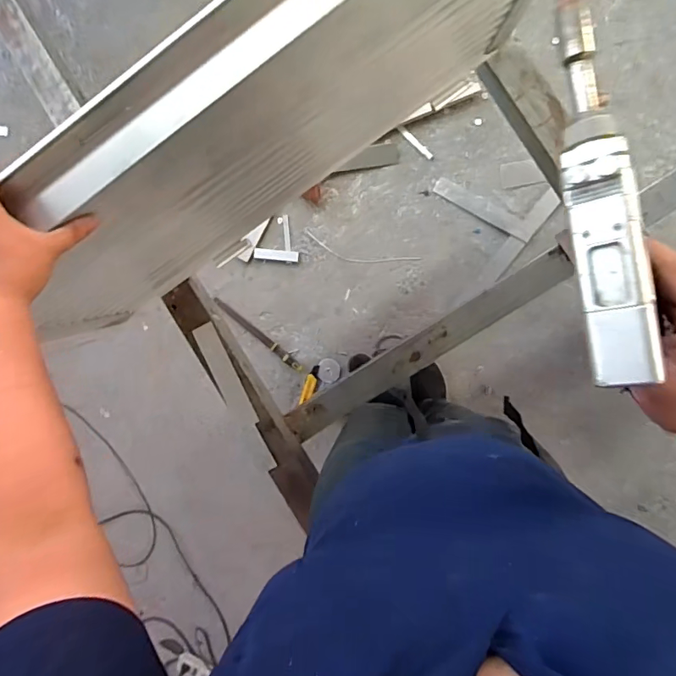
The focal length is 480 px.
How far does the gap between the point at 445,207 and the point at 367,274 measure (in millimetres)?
305

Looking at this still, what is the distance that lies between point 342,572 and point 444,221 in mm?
1267

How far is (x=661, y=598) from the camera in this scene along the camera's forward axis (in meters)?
0.256

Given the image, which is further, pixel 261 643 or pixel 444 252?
pixel 444 252

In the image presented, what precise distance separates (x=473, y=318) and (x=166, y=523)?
117.7cm

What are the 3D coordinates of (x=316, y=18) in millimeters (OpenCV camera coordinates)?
(-20, -292, 436)

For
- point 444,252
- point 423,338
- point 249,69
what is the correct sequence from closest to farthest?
point 249,69
point 423,338
point 444,252

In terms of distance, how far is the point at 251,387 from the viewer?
1078 mm

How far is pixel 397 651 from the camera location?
0.239m

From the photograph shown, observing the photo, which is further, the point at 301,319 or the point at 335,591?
the point at 301,319

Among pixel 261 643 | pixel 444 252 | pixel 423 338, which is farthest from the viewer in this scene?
pixel 444 252

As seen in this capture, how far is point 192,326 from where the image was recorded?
1.094 m

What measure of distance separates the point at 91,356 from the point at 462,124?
4.389 ft

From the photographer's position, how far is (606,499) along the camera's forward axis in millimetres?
1407

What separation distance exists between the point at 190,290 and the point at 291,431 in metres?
0.405

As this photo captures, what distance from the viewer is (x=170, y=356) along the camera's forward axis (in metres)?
1.536

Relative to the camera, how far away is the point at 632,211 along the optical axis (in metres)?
0.251

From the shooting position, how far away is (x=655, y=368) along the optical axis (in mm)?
249

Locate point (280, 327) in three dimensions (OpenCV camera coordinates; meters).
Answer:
(-0.179, -0.033, 1.501)

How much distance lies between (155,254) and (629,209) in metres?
0.760

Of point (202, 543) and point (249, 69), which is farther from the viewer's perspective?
point (202, 543)

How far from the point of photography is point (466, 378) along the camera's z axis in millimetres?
1494

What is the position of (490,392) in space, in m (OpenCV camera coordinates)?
(0.474, 0.169, 1.484)
